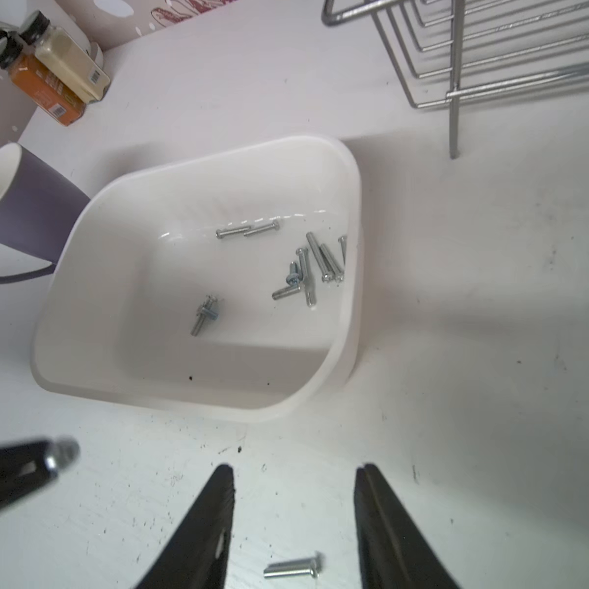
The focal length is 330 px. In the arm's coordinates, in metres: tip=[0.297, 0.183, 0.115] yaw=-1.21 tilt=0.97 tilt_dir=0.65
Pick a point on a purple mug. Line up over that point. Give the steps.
Purple mug: at (17, 204)
Going straight down, the gripper lands at: (366, 473)
Gap right in the picture ~ -0.258 m
Gap up in the picture ~ 0.183 m
Picture right, in the arm's axes = (cos(yaw), sin(yaw)) = (cos(-1.21), sin(-1.21)) = (0.353, -0.936)
Picture up, in the arm's axes = (-sin(yaw), cos(yaw)) = (0.936, 0.353)
Move = gap right * picture right + gap up * picture up = -0.258 * (0.353, -0.936) + 0.183 * (0.936, 0.353) = (0.080, 0.306) m
Goal = tip + move = (0.297, 0.183) + (0.080, 0.306) = (0.377, 0.489) m
Length of the move = sqrt(0.080**2 + 0.306**2) = 0.316 m
Lined up before the move (within 0.02 m)? 0.316 >= 0.02, so no
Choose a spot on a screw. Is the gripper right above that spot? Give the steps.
Screw: at (65, 454)
Going straight down, the gripper lands at: (366, 473)
Gap right in the picture ~ -0.071 m
Gap up in the picture ~ 0.005 m
Picture right, in the arm's axes = (cos(yaw), sin(yaw)) = (cos(-1.21), sin(-1.21)) = (0.353, -0.936)
Picture up, in the arm's axes = (-sin(yaw), cos(yaw)) = (0.936, 0.353)
Move = gap right * picture right + gap up * picture up = -0.071 * (0.353, -0.936) + 0.005 * (0.936, 0.353) = (-0.020, 0.068) m
Goal = tip + move = (0.297, 0.183) + (-0.020, 0.068) = (0.277, 0.251) m
Length of the move = sqrt((-0.020)**2 + 0.068**2) = 0.071 m
Lined up (within 0.02 m)? 0.071 >= 0.02, so no
